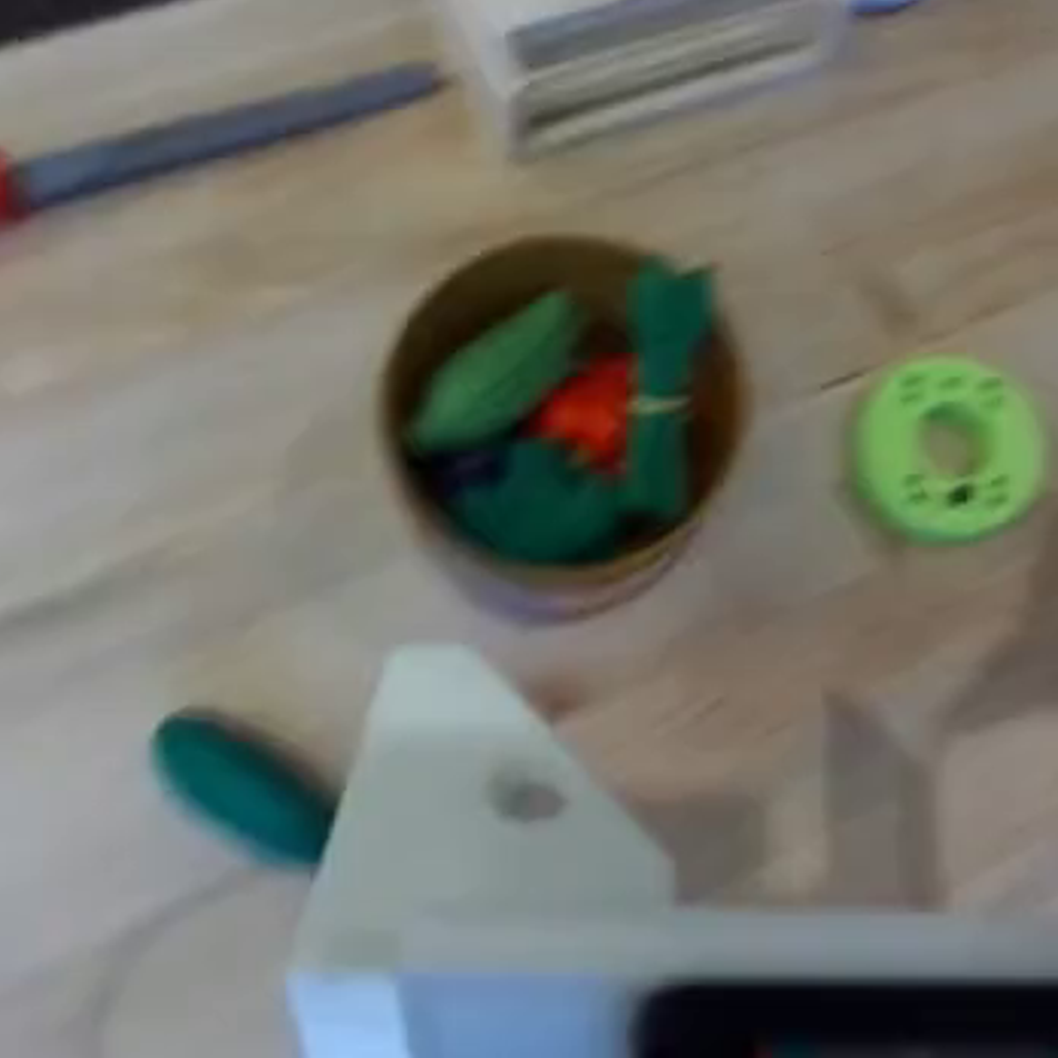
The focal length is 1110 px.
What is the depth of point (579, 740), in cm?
47.1
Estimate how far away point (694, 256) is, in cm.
55.0
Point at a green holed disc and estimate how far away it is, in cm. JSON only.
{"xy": [950, 390], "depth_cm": 52.1}
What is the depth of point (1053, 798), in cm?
48.8
